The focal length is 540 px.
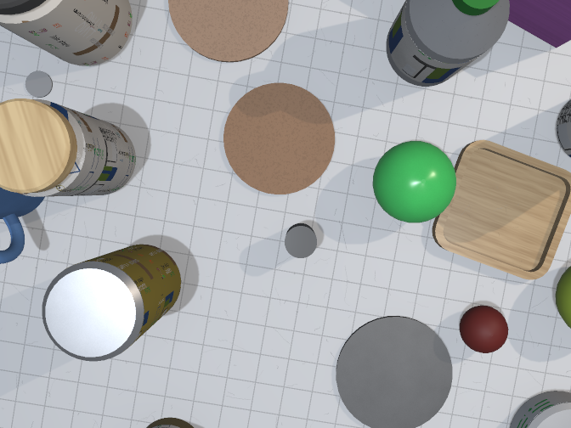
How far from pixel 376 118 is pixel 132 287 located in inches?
9.75

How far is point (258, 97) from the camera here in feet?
1.534

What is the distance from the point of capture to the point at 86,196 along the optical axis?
0.479m

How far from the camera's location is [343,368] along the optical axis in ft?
1.561

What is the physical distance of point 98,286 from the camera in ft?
1.175

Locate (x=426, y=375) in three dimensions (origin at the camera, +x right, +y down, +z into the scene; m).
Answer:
(0.124, 0.143, 0.474)

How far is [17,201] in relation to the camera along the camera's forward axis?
43.7cm

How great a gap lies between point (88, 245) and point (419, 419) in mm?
327

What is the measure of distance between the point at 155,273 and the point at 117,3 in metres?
0.211

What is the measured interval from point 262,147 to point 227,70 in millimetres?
73

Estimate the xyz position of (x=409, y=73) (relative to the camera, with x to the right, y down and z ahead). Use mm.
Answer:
(102, -115, 442)

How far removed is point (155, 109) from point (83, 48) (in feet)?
0.246

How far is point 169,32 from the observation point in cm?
47.1

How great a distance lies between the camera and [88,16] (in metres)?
0.389

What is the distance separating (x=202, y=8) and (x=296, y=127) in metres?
0.127

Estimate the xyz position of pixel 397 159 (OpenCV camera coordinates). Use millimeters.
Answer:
(86, -42, 416)

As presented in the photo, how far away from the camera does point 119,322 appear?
1.177 feet

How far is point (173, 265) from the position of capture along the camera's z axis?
466 mm
